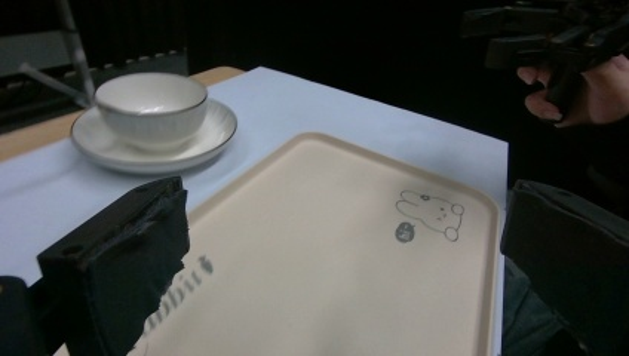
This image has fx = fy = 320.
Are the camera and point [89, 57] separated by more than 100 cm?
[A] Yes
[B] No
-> A
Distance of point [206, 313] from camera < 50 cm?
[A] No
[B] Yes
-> B
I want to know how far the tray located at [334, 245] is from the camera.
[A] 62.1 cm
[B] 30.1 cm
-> B
